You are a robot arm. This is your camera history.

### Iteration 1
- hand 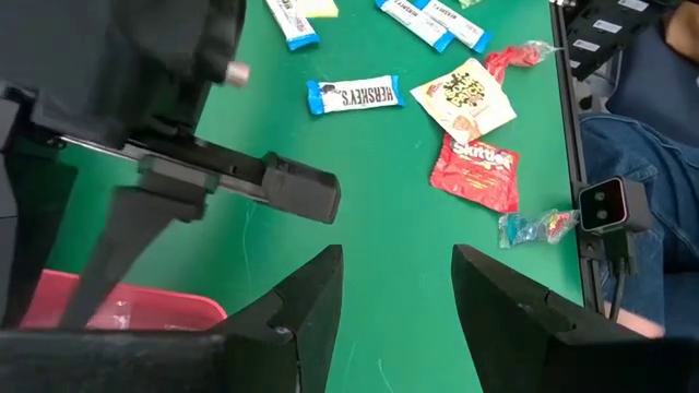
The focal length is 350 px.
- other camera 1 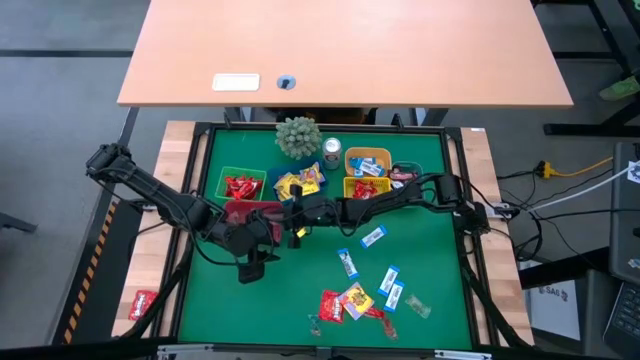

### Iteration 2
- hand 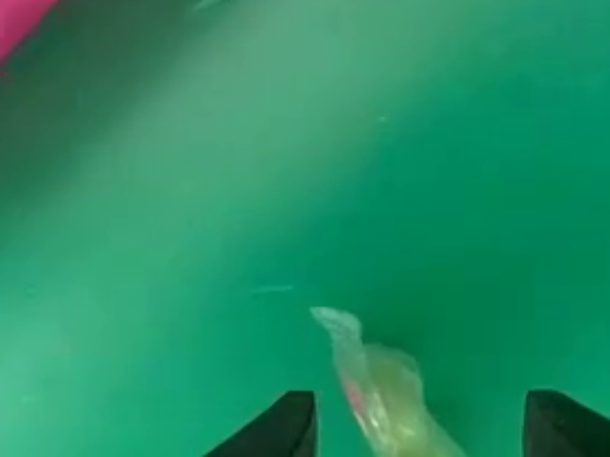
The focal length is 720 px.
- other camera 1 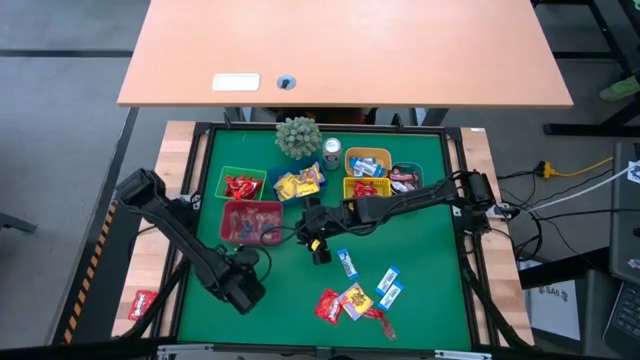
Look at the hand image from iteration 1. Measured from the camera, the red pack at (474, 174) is 32.4 centimeters away.
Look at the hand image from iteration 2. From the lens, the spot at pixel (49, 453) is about 17.3 centimeters away.
